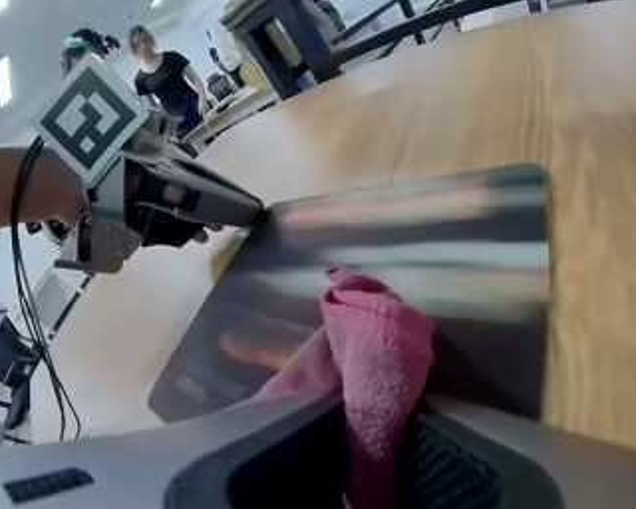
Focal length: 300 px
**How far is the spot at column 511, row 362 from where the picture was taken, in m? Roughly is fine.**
It's roughly 0.09 m from the lens.

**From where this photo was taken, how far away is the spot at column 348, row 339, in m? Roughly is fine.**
Estimated at 0.10 m.

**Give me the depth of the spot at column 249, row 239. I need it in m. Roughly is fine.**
I'd estimate 0.27 m.

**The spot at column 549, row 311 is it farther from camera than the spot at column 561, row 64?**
No.

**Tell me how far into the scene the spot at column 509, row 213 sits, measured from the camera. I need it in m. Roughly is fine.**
It's about 0.13 m away.

